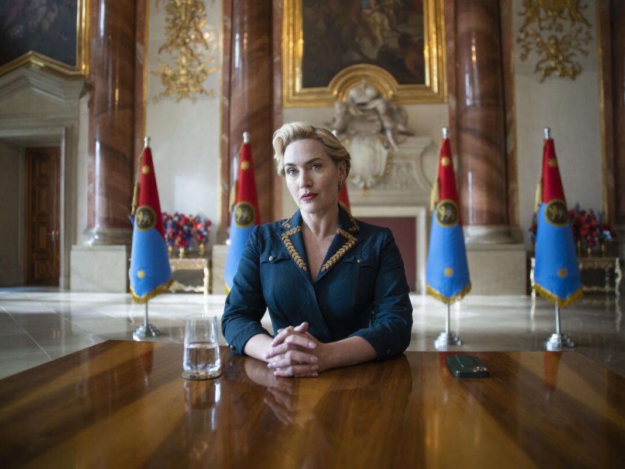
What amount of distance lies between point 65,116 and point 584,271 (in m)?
10.0

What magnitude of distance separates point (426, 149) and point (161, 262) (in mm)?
5618

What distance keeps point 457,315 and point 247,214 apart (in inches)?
119

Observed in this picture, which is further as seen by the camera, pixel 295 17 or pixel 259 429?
pixel 295 17

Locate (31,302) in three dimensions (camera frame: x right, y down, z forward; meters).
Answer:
(-4.34, 1.05, 7.52)

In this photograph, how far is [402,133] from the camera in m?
8.85

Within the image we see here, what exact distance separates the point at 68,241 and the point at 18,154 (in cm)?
274

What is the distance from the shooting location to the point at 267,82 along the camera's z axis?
894cm

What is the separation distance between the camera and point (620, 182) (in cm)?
830

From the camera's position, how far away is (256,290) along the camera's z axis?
1692mm

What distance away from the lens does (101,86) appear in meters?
9.00

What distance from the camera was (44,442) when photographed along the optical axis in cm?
80

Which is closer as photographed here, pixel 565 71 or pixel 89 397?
pixel 89 397

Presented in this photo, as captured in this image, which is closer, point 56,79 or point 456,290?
point 456,290

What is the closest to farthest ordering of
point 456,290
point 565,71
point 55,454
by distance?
1. point 55,454
2. point 456,290
3. point 565,71

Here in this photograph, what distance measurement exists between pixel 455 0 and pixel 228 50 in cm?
428

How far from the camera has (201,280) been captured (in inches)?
346

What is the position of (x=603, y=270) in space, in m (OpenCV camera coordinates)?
(4.99, 0.62, 8.29)

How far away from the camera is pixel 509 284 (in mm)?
8062

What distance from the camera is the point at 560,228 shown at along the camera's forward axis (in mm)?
4427

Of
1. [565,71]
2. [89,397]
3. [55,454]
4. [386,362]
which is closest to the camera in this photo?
[55,454]

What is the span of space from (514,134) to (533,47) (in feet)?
5.36

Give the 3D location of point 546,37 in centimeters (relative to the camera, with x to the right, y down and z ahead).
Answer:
(424, -356, 874)
